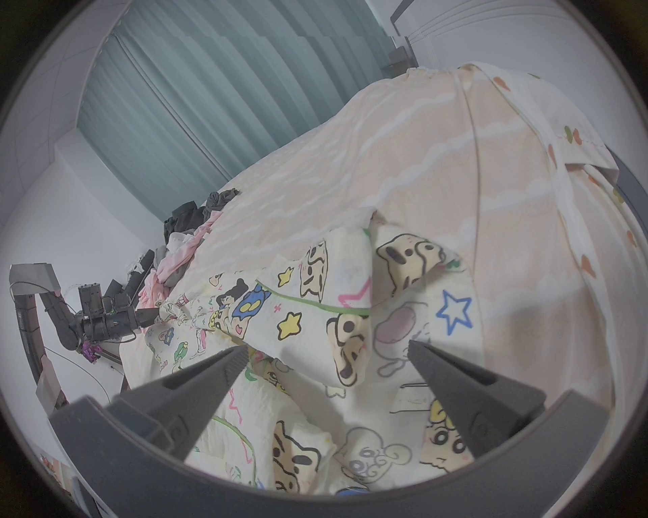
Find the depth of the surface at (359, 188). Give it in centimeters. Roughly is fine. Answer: approx. 19cm
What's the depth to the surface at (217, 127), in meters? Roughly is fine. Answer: approx. 1.10m
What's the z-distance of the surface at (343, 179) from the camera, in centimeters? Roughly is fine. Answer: approx. 23cm
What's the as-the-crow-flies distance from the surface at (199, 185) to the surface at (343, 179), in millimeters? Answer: approx. 2031mm
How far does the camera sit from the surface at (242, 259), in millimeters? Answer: approx. 281mm
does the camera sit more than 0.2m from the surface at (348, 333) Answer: no
